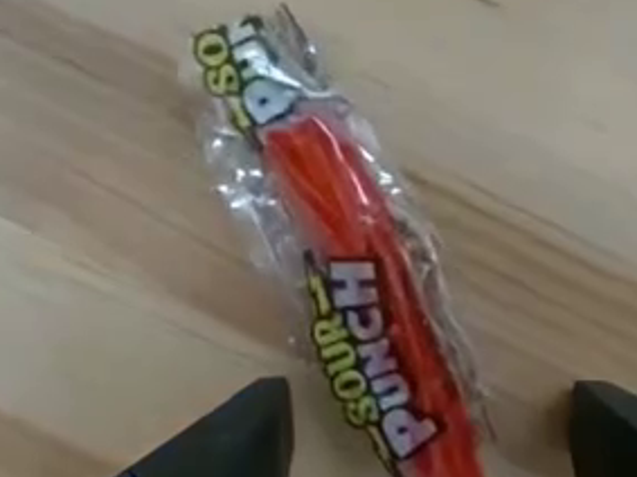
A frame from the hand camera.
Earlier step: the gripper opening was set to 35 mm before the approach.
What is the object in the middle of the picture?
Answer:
A wrapped candy stick
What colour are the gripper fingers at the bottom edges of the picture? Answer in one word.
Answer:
Black
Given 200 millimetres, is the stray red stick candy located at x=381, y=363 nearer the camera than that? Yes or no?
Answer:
Yes
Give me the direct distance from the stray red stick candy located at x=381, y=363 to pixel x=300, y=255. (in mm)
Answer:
Around 17 millimetres
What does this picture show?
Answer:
A red Sour Punch candy in a clear wrapper lies on a light wooden surface, with dark gripper fingers at the bottom edges.
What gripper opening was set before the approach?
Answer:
The gripper opening was set to 35 mm.
